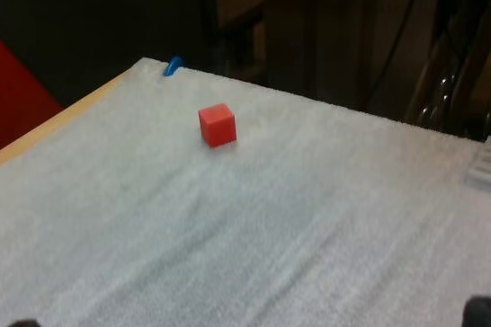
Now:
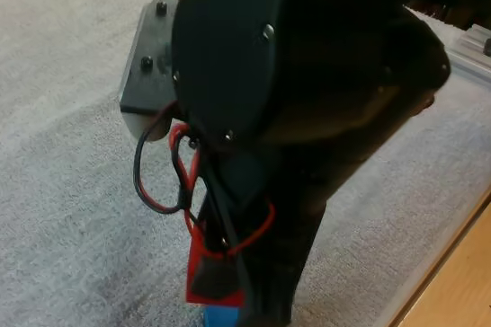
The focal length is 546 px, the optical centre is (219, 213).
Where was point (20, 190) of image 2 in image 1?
out of view
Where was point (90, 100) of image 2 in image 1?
[128, 279]
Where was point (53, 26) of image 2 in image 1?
[82, 210]
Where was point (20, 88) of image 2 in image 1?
[57, 279]
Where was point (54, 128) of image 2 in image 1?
[96, 317]
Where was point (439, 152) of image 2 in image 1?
out of view
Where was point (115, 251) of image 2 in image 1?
out of view
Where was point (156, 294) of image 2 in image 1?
out of view
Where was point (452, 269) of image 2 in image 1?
out of view
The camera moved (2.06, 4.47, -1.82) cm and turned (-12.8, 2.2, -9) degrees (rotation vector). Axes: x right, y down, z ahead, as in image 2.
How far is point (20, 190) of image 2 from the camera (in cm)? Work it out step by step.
Match in image 1: out of view, so can't triangulate
Depth by eye ≈ 51.0 cm
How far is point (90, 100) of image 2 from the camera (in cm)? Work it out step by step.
Match in image 1: (128, 279)
Lens distortion: small
Without the rotation = (128, 279) rotated by (12.8, -2.2, 9) degrees = (107, 140)
Parallax in y = 140 - 100 = 40 px
Pixels from centre = 140 - 213 = -73 px
Depth = (focal length × move down - pixels from centre × move ahead) / parallax = (546 × 4.47 - (-73) × (-1.82)) / 40 = (2440.62 - 132.86) / 40 = 2307.76 / 40 = 57.7 cm
